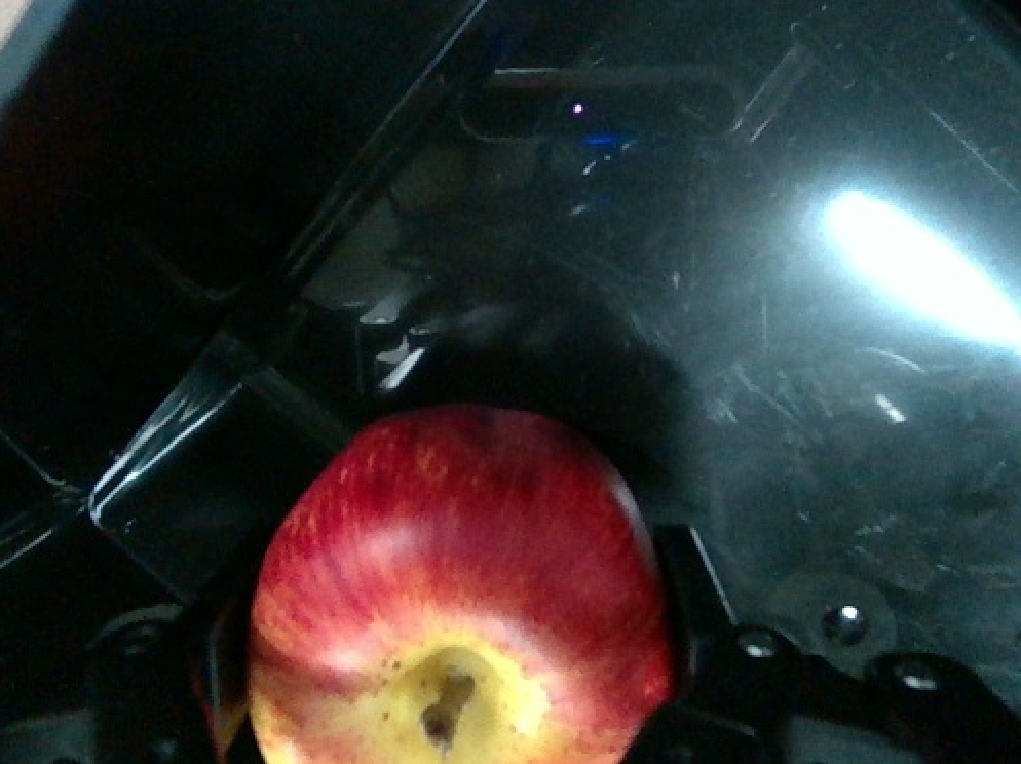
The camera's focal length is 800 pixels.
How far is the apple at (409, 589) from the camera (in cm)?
12.4
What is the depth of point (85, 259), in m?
0.107
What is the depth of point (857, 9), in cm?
15.1
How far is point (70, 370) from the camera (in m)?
0.134
